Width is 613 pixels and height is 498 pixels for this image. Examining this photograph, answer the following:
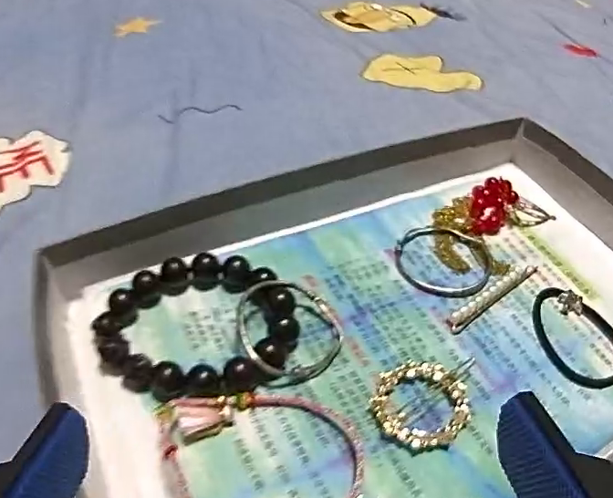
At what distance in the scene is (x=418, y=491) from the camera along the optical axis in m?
0.193

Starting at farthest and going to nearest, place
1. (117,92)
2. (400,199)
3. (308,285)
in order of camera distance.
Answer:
(117,92), (400,199), (308,285)

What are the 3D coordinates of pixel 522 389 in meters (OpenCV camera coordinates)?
(0.094, 0.061, 0.227)

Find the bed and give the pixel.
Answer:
(202, 63)

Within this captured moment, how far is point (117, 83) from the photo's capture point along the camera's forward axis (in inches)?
16.16

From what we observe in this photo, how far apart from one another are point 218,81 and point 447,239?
0.223 m

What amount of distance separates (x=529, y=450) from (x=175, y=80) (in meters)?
0.387

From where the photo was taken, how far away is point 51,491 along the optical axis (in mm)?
91

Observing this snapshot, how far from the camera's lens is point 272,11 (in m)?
0.536

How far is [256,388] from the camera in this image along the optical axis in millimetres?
225

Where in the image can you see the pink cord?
(267, 473)

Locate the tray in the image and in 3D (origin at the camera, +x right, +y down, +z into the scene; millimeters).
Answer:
(57, 345), at (-104, 40, 217)

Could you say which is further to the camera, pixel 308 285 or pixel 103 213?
pixel 103 213

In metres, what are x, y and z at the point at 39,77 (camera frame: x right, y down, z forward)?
(-0.221, -0.143, 0.415)

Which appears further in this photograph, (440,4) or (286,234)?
(440,4)

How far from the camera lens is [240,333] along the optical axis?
0.764 ft

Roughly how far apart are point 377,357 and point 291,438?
54mm

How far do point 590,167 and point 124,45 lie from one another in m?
0.393

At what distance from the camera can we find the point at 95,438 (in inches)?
8.00

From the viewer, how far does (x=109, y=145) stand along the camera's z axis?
0.346 m

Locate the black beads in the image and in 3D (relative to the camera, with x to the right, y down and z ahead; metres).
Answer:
(195, 323), at (-0.050, 0.034, 0.250)
